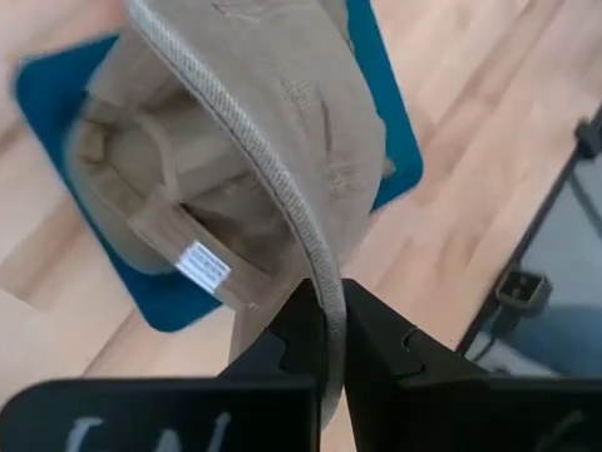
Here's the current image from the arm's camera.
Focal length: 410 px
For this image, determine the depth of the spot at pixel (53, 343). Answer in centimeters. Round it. 30 centimeters.
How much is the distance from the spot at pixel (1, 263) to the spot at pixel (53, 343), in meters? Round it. 0.07 meters.
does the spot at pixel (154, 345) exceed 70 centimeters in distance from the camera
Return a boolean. False
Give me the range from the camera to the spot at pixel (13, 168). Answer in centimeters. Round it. 28 centimeters.
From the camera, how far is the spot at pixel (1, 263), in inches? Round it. 11 inches.
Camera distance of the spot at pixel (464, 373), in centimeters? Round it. 6 centimeters.
